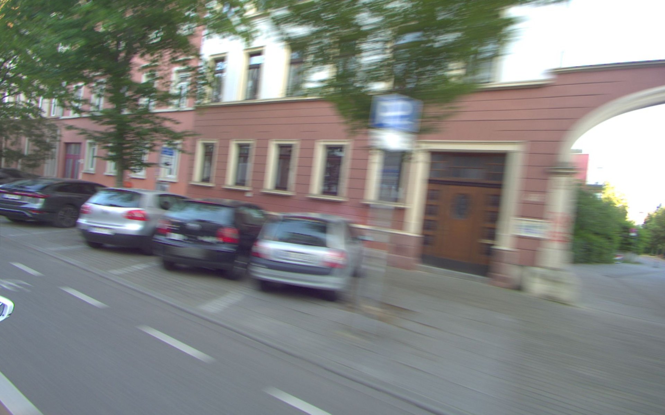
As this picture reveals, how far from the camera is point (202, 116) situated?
13.1m

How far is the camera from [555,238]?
328 inches

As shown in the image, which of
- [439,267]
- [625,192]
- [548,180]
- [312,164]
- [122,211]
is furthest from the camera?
[625,192]

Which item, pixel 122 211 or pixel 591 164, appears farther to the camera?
pixel 591 164

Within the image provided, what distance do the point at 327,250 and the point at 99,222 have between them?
5409 millimetres

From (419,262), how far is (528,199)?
3330 millimetres

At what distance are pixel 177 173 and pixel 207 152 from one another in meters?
1.80

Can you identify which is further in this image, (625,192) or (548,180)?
(625,192)

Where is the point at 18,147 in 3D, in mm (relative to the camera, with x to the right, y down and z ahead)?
(-23861, -5080, 25850)

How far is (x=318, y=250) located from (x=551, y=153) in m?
6.68

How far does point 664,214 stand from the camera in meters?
57.5

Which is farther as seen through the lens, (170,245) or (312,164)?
(312,164)

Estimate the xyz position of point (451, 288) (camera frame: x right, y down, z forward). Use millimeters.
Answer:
(2795, 1647, 8154)

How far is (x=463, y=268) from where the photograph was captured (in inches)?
378

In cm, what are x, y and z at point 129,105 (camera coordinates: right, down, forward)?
(-577, -302, 963)

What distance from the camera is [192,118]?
15.6m

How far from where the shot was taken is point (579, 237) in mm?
22510

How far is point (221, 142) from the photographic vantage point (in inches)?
572

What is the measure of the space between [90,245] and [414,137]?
769 cm

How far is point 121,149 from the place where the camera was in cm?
977

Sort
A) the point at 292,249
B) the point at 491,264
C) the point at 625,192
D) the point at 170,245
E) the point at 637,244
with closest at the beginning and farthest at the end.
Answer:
the point at 292,249 → the point at 170,245 → the point at 491,264 → the point at 637,244 → the point at 625,192

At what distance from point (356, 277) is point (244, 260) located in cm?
280

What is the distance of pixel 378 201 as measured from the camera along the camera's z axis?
35.8ft
